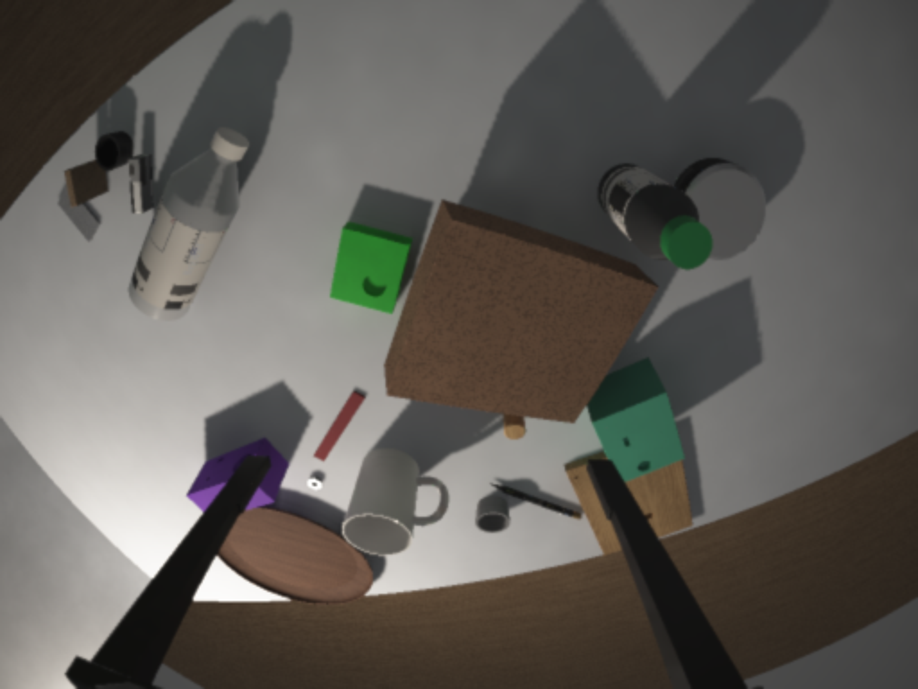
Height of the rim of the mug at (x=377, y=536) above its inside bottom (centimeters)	9.4 centimeters
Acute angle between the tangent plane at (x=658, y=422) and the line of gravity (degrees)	90°
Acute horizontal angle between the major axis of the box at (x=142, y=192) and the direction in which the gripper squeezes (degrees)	81°
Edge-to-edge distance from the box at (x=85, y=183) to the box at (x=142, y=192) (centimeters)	4.8 centimeters
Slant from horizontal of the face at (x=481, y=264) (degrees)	13°
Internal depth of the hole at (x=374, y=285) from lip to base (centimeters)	0.5 centimeters
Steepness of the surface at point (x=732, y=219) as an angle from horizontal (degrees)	0°
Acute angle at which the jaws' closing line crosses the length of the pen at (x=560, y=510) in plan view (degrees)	29°
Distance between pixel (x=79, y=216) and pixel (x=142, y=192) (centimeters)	11.6 centimeters
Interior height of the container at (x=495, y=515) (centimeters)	2.2 centimeters
